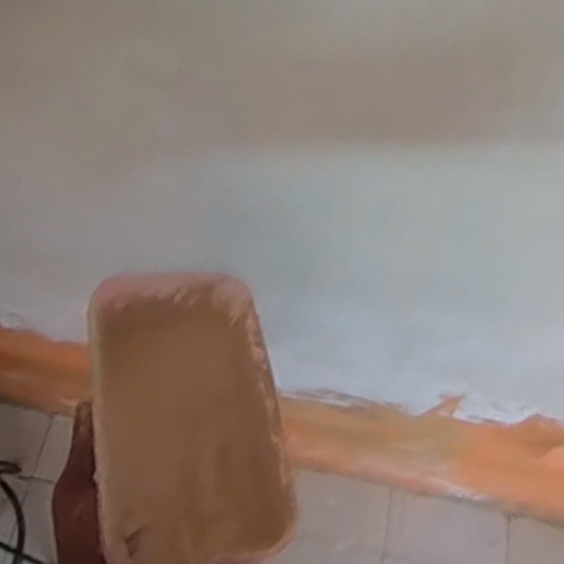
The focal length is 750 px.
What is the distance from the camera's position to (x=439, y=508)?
1.983 metres

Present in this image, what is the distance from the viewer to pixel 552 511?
5.600 ft

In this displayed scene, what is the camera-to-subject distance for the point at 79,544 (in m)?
0.467

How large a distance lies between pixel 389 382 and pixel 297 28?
0.760m

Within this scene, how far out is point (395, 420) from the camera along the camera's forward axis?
5.436 feet

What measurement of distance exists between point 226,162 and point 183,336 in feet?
0.736

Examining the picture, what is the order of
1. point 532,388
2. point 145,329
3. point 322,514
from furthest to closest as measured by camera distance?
point 322,514, point 532,388, point 145,329

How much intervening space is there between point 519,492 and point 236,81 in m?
1.400

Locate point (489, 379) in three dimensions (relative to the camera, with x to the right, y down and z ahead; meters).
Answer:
(0.310, 0.145, 1.120)

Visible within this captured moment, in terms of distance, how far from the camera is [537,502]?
5.571 ft

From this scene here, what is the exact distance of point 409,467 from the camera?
1743mm

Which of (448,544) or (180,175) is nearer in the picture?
(180,175)

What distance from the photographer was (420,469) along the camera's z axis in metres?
1.737

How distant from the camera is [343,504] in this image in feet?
6.454

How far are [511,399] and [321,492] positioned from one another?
0.924 meters

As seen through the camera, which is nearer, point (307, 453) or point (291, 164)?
point (291, 164)

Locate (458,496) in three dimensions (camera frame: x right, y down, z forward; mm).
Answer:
(465, 563, 1991)

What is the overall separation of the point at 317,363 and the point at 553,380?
345 millimetres

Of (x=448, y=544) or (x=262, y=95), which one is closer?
(x=262, y=95)

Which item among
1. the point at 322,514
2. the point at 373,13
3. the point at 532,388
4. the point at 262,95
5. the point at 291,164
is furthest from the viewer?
the point at 322,514

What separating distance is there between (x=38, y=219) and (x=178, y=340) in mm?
386

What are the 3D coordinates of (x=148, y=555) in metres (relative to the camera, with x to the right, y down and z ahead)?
(-0.082, 0.167, 0.467)

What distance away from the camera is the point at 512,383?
3.638 ft
